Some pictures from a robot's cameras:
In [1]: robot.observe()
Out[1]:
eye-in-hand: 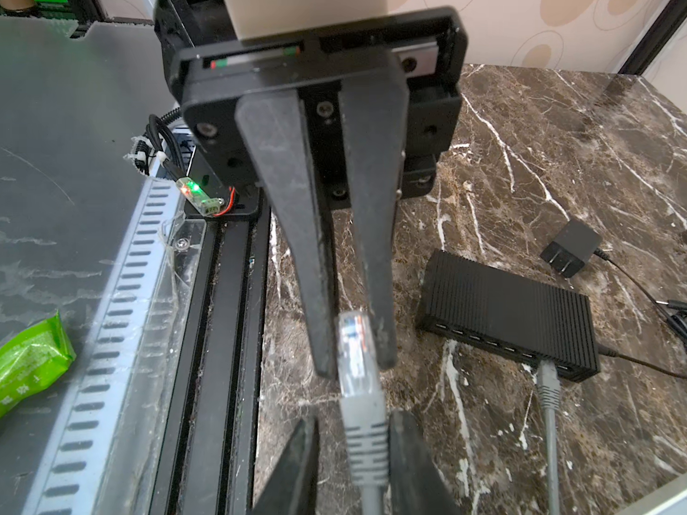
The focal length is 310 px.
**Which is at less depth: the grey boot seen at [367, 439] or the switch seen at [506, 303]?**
grey boot

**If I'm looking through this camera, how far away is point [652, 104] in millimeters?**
531

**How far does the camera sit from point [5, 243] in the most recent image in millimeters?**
280

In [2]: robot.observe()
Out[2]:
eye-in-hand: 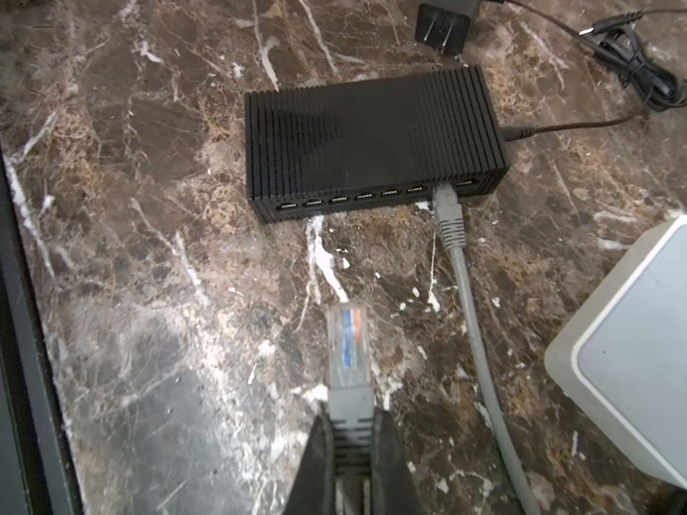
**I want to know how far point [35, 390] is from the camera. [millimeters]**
167

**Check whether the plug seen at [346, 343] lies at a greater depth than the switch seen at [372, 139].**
no

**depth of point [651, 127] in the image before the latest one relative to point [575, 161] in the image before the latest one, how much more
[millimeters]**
68

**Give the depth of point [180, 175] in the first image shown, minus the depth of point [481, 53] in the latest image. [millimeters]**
110

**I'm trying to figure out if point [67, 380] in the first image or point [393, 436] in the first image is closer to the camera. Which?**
point [393, 436] in the first image

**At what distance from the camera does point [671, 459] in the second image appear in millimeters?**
125

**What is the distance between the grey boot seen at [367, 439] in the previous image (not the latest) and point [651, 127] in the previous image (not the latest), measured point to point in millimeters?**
686

